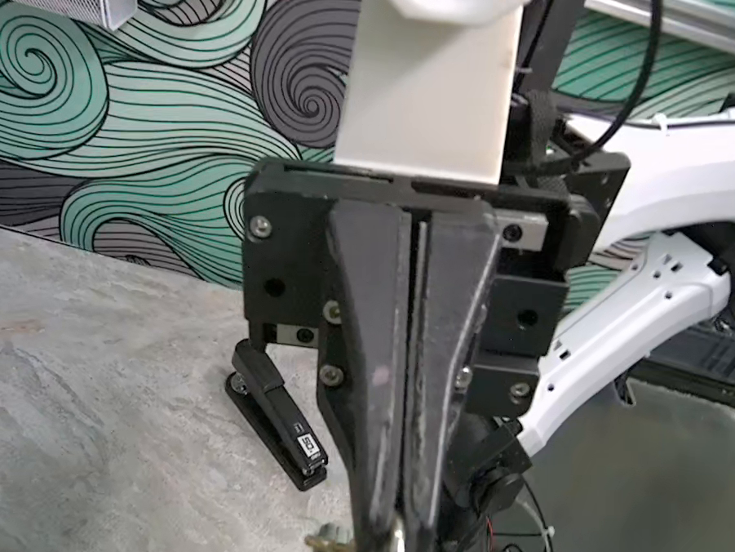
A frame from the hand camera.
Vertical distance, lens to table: 17 inches
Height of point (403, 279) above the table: 15 inches
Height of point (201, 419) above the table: 0 inches
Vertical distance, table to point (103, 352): 0 inches
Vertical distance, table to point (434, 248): 15 inches
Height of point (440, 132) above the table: 15 inches
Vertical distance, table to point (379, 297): 14 inches
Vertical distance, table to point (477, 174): 15 inches
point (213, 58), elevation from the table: 10 inches
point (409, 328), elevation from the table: 14 inches
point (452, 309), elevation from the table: 15 inches
